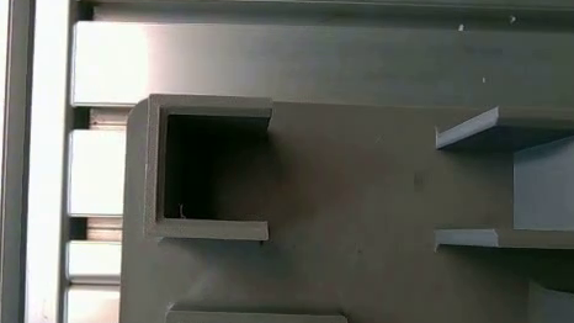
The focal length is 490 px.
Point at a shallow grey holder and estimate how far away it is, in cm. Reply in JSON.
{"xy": [561, 153], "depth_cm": 14.5}
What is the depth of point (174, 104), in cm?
13.0
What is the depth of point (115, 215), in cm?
17.5
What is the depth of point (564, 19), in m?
0.18
